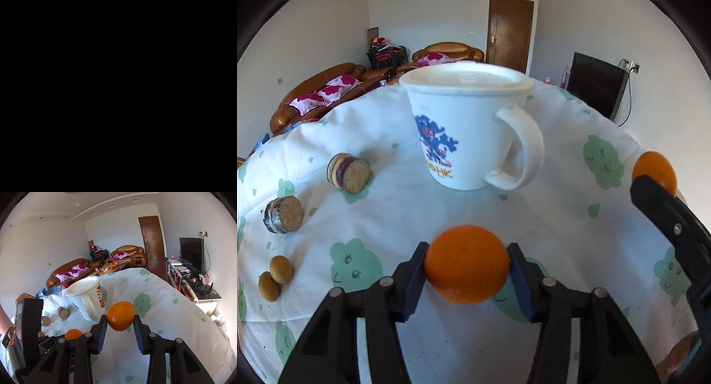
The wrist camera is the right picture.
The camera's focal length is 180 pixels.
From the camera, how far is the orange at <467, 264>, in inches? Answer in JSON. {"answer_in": 3.4}
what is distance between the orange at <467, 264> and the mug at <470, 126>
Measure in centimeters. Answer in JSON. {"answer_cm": 8.0}
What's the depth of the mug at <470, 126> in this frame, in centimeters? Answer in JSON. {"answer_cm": 10.6}
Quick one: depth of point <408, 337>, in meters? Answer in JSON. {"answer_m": 0.085}
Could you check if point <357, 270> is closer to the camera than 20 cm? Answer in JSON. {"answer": true}
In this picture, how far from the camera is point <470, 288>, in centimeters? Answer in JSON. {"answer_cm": 8.3}
